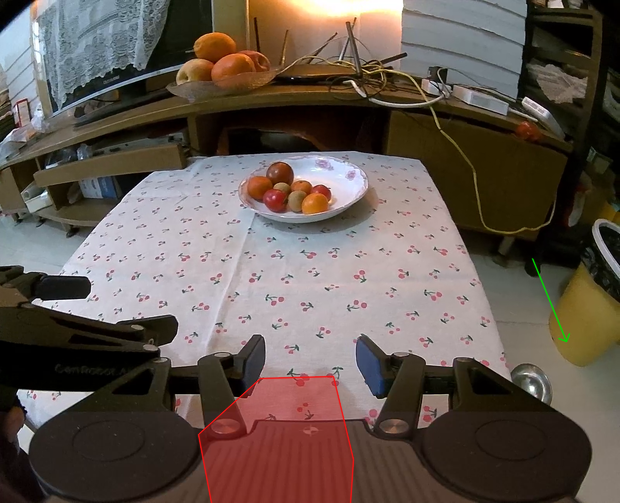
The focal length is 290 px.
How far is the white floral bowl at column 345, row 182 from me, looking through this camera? 42.0 centimeters, roughly.
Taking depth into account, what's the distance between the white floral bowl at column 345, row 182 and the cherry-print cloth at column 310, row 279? I get 19.4 centimeters.
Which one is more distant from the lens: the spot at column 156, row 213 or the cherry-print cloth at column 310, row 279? The spot at column 156, row 213, by depth.
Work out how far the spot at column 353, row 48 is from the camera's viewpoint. Close to 53.1 centimeters.
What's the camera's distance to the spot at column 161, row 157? Its depth is about 51.6 centimeters.
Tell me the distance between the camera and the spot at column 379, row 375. The spot at column 379, row 375 sits about 9.4 centimeters away.
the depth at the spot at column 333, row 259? The depth is 32.3 centimeters.
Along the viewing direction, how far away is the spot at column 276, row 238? The depth is 35.5 centimeters.
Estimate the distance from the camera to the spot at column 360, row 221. Roughly 37.1 centimeters from the viewpoint.
